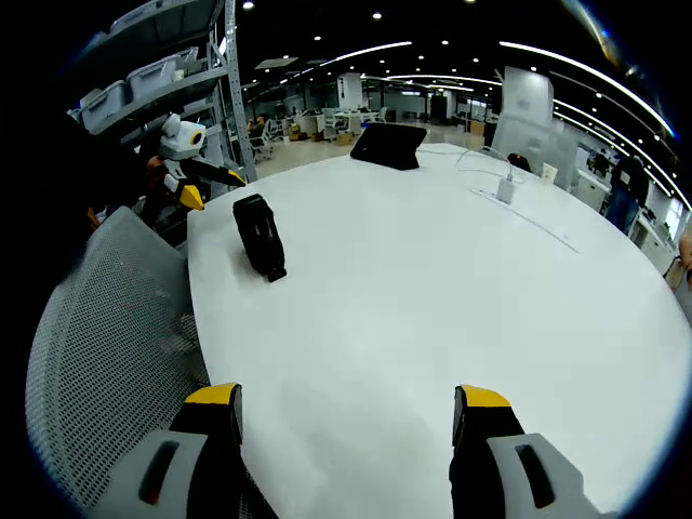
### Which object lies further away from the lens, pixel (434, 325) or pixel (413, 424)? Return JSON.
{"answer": "pixel (434, 325)"}

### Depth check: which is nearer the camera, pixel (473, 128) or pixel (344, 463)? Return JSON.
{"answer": "pixel (344, 463)"}

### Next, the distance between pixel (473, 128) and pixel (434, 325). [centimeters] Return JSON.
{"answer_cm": 566.6}

